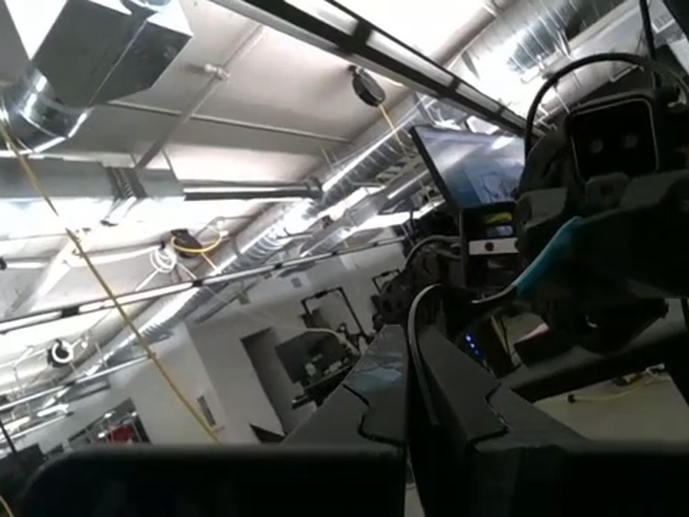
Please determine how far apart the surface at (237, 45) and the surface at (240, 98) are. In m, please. Roughly 0.45 metres.
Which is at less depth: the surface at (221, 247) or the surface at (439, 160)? The surface at (439, 160).
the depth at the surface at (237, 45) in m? Roughly 2.70 metres.
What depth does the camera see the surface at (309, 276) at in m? Roughly 5.44 metres.
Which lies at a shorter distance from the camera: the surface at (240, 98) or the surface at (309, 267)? The surface at (240, 98).
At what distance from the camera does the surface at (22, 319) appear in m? Roughly 3.79 metres.
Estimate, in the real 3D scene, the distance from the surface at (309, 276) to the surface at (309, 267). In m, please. Roughly 0.10 metres.
